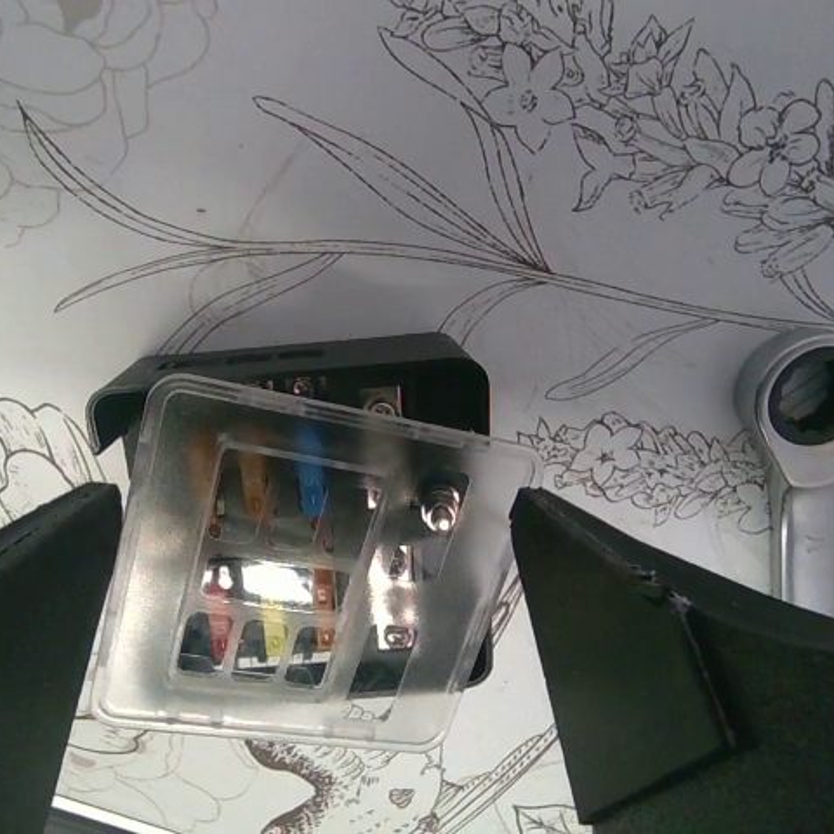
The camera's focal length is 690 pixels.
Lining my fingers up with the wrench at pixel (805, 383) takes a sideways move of 5.2 inches right.
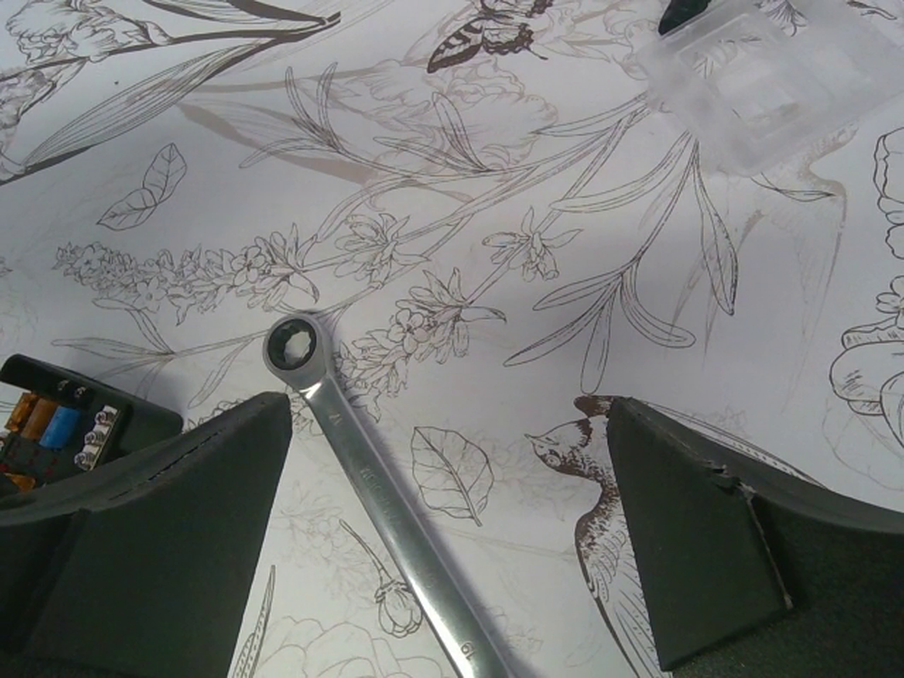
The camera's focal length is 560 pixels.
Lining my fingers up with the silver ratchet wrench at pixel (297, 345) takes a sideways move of 2.9 inches left.
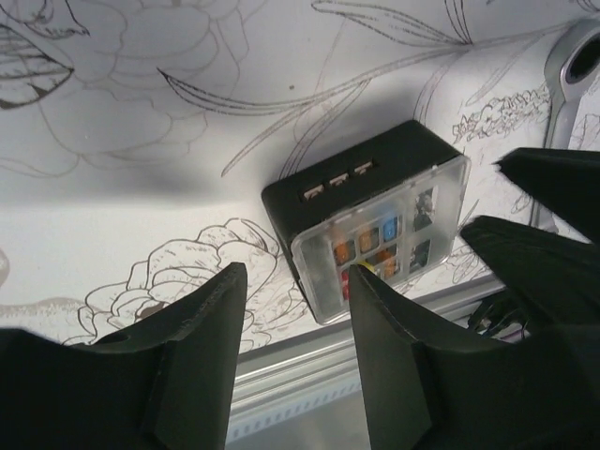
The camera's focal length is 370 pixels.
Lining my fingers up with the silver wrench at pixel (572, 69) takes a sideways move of 5.9 inches right.
